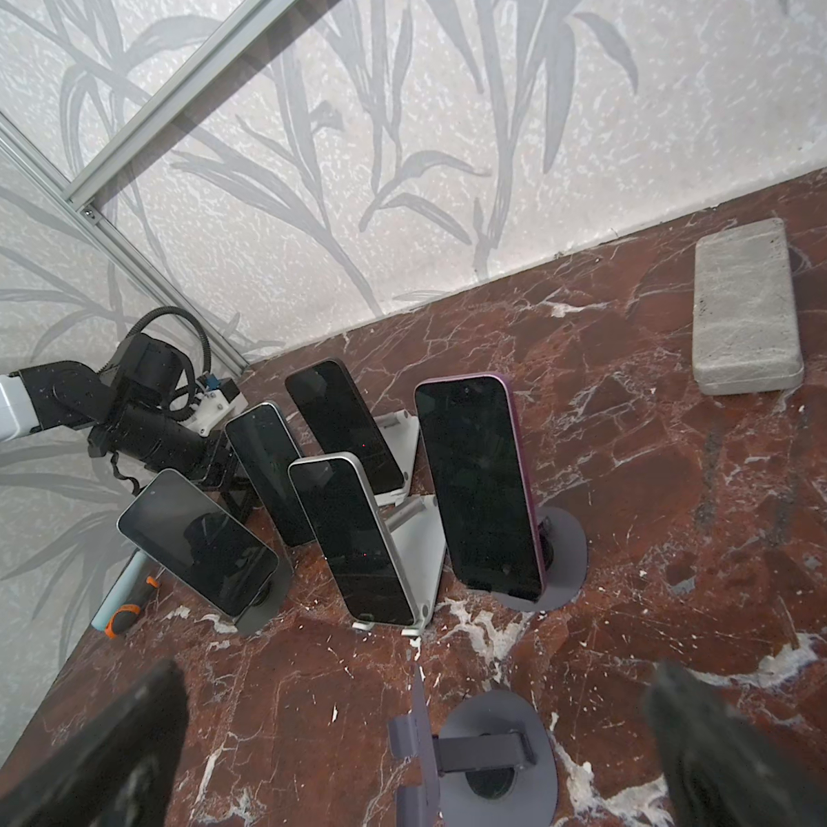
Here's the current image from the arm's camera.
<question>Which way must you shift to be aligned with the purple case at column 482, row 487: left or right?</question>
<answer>Right.</answer>
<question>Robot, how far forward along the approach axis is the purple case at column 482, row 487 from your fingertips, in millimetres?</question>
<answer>Approx. 193 millimetres.</answer>
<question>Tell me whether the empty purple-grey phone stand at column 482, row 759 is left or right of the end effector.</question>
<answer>Right.</answer>
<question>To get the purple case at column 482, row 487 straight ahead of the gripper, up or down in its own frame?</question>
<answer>Down.</answer>
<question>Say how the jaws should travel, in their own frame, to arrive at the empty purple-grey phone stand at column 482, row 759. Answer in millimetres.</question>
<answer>Right by 41 millimetres, down by 206 millimetres, forward by 100 millimetres.</answer>
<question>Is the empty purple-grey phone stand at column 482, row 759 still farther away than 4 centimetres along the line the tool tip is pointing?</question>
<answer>Yes.</answer>
